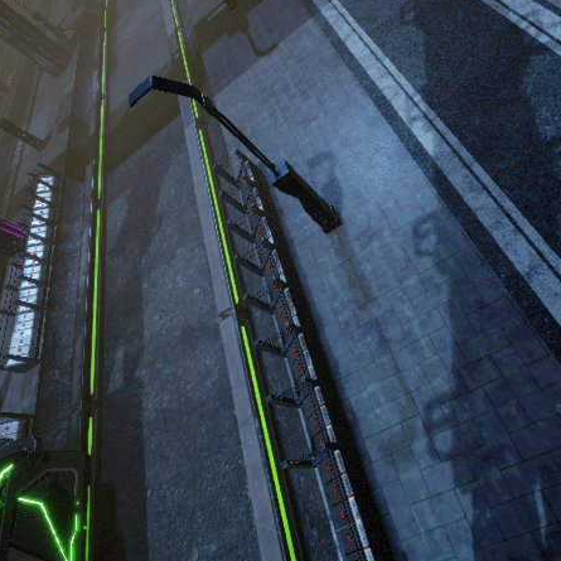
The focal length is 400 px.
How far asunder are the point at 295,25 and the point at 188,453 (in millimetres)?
15259

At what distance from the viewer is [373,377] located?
8.53 meters

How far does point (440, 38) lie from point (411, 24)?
1350 mm

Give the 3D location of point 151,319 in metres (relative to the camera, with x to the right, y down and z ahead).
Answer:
(-4.60, 1.31, 15.01)

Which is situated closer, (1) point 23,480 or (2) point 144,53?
(1) point 23,480

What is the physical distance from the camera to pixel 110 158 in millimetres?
21962

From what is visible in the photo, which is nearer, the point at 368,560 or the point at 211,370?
the point at 368,560

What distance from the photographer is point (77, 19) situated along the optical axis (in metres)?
33.4

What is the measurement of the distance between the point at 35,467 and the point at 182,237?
821 centimetres

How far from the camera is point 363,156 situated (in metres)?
10.6

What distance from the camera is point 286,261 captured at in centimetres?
1050

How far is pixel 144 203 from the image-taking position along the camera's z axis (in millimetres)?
18227

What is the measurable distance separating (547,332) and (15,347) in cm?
1749

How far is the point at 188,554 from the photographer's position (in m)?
11.0

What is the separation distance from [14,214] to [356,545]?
24783mm

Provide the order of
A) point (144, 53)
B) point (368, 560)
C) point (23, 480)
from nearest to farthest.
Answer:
point (368, 560)
point (23, 480)
point (144, 53)

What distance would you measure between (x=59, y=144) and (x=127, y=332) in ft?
49.5

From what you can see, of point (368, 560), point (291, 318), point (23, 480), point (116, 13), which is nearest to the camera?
point (368, 560)

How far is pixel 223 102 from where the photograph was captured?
15.6m

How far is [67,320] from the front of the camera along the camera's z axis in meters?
17.3

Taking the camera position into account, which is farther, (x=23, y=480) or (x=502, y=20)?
(x=23, y=480)

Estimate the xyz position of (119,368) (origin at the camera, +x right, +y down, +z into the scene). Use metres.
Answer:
(-5.69, 3.03, 15.06)

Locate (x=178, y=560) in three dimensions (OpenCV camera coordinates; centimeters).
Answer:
(-251, 690, 1107)
